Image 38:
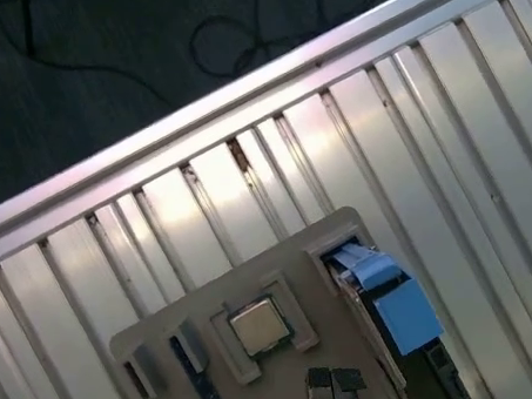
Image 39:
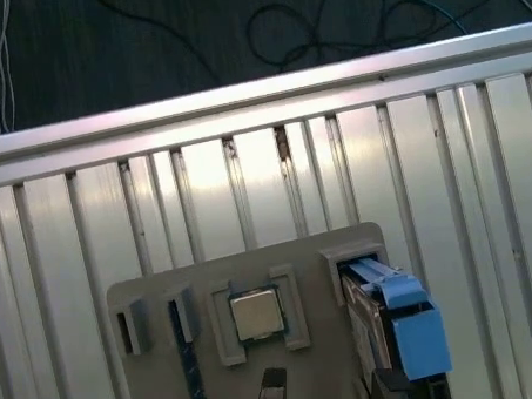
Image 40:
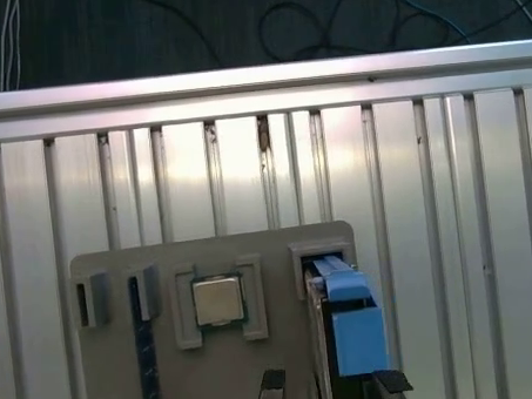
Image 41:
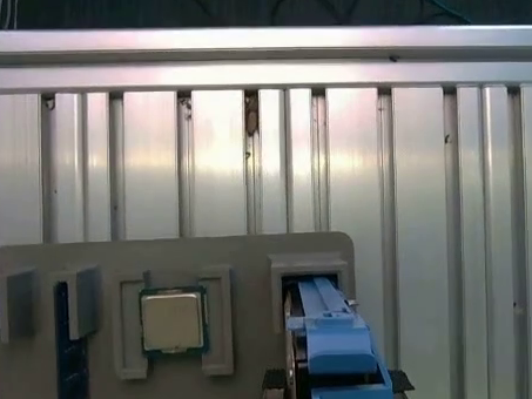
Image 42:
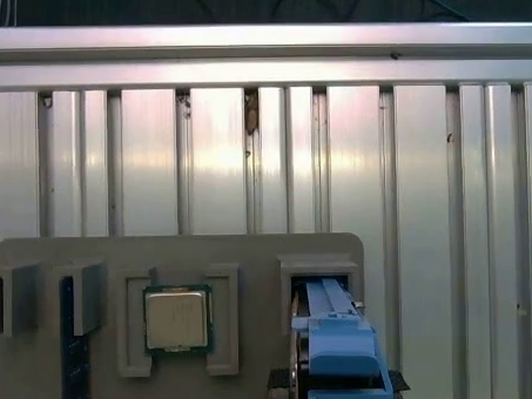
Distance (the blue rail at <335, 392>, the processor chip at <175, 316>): 0.149m
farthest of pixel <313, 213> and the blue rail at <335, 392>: Pixel <313, 213>
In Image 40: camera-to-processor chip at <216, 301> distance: 0.327m
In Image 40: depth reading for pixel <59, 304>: 0.352m
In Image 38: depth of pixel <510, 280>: 0.343m
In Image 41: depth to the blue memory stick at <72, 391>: 0.251m
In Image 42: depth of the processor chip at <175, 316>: 0.251m
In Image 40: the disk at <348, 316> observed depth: 0.187m
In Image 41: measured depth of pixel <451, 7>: 1.112m
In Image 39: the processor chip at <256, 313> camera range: 0.326m
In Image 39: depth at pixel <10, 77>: 1.227m
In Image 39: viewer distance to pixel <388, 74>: 0.355m
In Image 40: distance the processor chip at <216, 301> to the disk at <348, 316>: 0.157m
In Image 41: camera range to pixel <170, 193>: 0.278m
